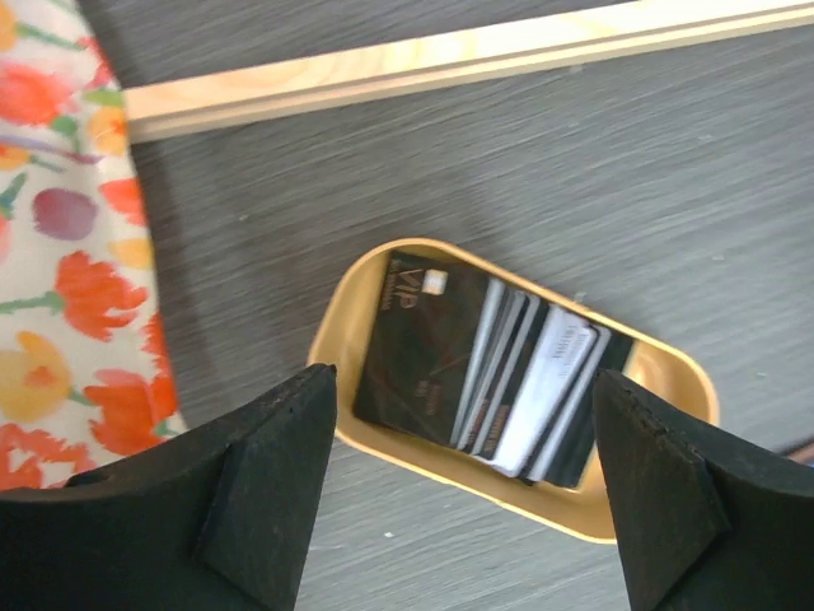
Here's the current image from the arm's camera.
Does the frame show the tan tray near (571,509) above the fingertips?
No.

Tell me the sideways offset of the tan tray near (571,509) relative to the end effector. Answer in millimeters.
54 millimeters to the right or so.

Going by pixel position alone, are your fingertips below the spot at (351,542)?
No.

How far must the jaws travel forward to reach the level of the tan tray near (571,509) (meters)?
Looks like 0.021 meters.

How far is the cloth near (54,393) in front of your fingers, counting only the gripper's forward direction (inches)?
Looks like 0.5 inches.

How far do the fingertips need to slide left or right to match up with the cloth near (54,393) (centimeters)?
For the cloth near (54,393): 13.7 centimeters to the left.

